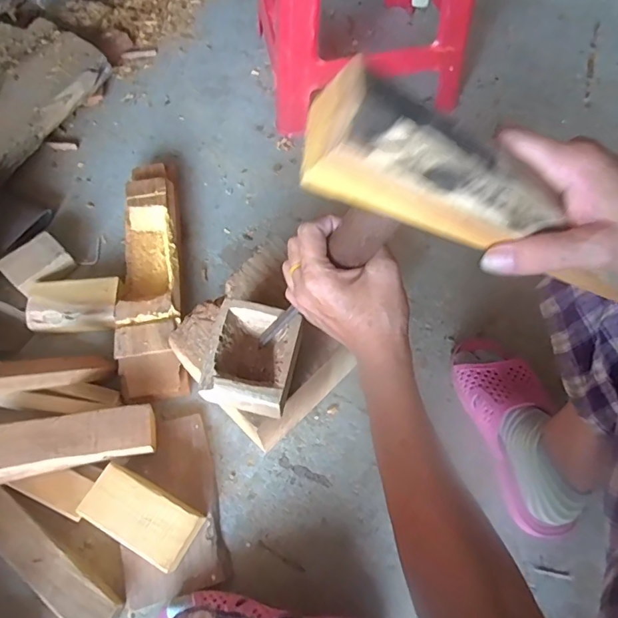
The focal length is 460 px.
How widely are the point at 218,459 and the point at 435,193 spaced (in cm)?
48.6

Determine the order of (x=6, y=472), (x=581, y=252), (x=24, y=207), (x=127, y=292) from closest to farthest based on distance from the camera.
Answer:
(x=581, y=252) → (x=6, y=472) → (x=127, y=292) → (x=24, y=207)

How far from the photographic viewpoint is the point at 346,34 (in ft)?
3.375

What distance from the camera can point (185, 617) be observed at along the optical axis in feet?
1.117

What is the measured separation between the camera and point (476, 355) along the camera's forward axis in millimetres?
639

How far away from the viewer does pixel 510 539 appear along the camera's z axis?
56.2 centimetres

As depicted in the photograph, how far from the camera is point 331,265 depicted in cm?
33.8

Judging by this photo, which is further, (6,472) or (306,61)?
(306,61)

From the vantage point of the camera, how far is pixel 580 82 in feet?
3.042

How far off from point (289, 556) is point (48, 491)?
0.301 m

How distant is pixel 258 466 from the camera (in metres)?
0.602

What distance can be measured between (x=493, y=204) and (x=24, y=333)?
67.7 cm

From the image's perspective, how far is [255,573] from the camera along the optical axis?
0.546 meters

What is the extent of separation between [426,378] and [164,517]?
0.379 m

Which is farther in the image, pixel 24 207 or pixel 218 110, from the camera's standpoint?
pixel 218 110

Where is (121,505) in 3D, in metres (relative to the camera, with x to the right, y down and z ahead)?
(-0.213, 0.223, 0.529)

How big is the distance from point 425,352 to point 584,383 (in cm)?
23.1

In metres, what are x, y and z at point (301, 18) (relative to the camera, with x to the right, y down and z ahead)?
(-0.012, -0.442, 0.706)

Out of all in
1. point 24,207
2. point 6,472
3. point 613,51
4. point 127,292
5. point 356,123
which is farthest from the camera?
point 613,51

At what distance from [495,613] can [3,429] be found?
0.532 m

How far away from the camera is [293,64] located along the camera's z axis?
768 millimetres

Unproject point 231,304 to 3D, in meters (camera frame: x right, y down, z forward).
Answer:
(-0.079, -0.005, 0.472)

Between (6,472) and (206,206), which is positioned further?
(206,206)
